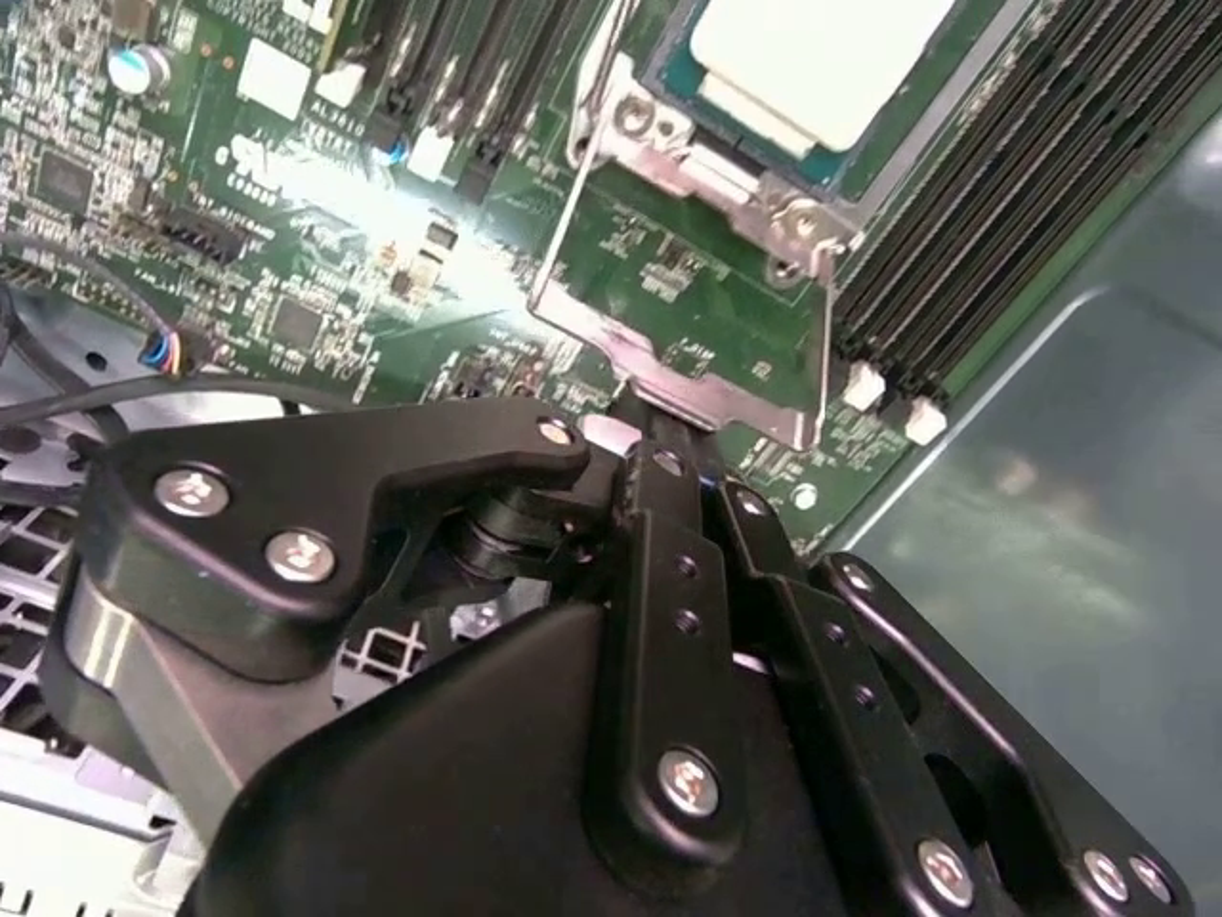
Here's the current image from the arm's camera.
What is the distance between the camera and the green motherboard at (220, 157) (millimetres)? about 173 mm
